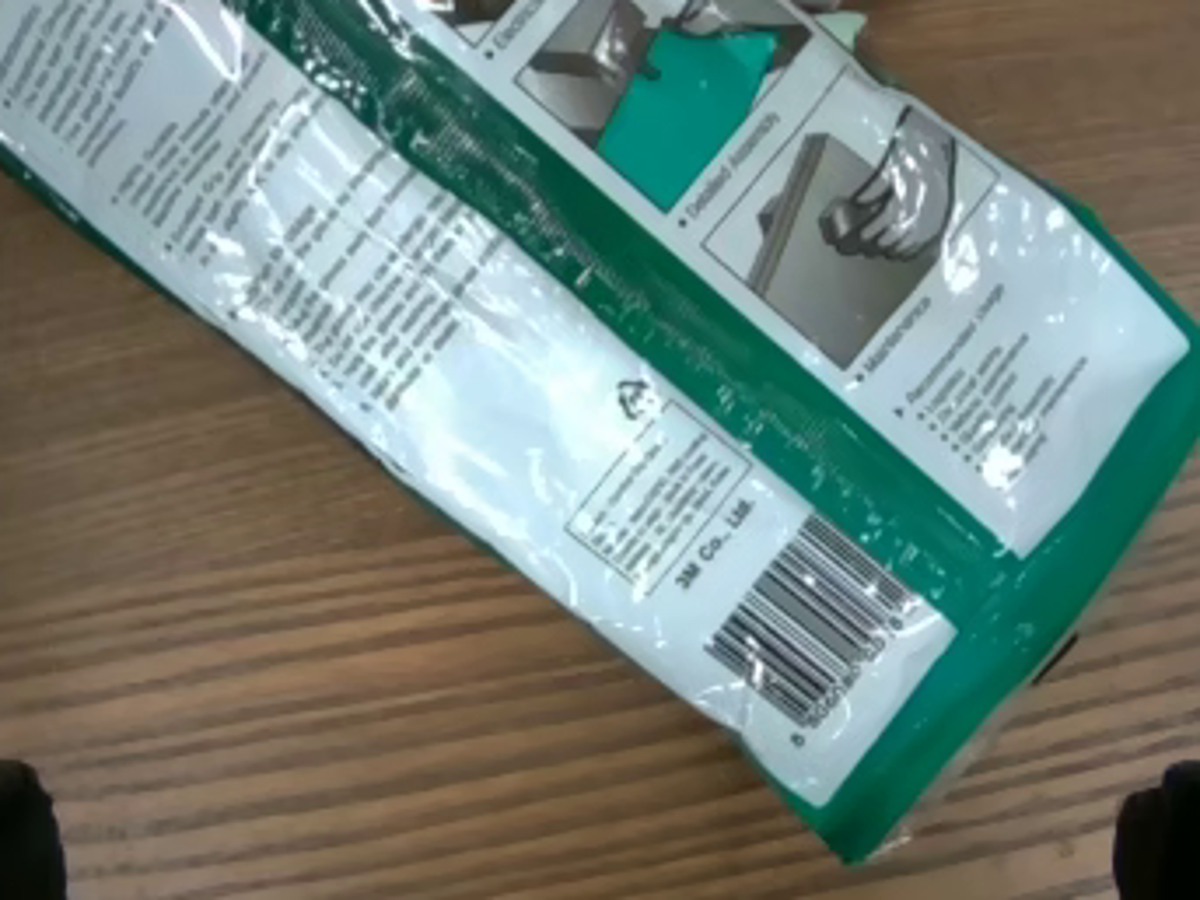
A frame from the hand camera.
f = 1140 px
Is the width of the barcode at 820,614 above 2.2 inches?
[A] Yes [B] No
B

